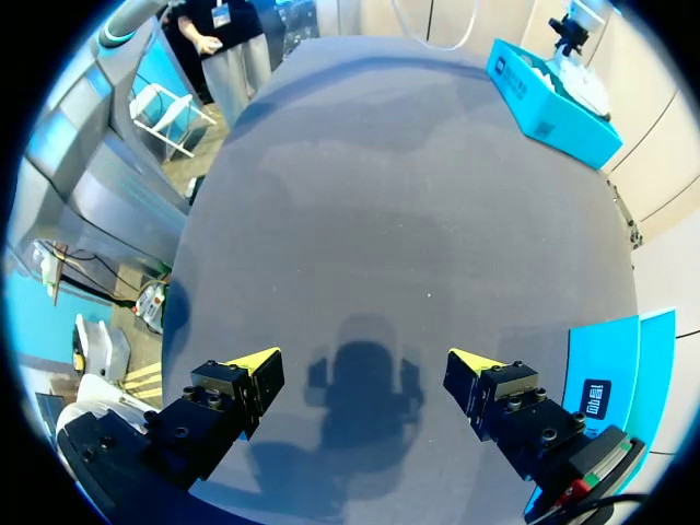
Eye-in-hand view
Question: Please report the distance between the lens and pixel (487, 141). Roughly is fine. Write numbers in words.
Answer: thirty-four centimetres

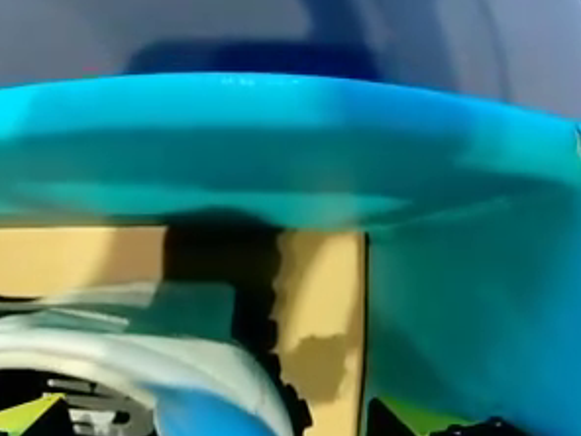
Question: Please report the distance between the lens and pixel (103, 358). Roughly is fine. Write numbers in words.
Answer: nine centimetres

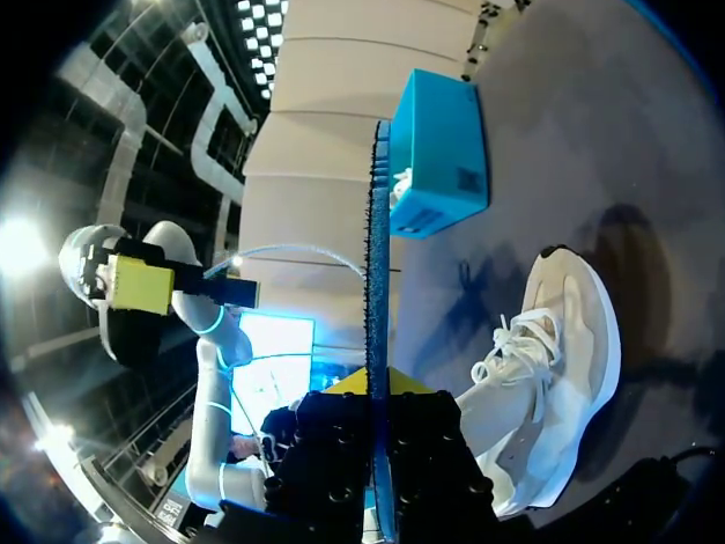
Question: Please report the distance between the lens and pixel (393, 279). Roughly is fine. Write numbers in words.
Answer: two hundred one centimetres

